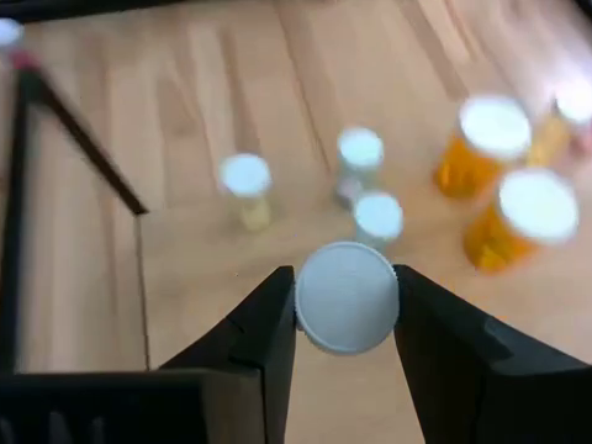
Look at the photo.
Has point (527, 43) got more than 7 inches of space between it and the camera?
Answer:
yes
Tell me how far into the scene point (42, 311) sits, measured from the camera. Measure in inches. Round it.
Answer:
12 inches
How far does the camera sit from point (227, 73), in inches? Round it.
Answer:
16 inches
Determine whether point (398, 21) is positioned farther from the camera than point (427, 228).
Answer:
yes
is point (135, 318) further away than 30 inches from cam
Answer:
no
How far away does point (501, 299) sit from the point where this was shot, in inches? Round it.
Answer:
10 inches
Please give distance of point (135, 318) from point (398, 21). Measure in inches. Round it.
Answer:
16 inches
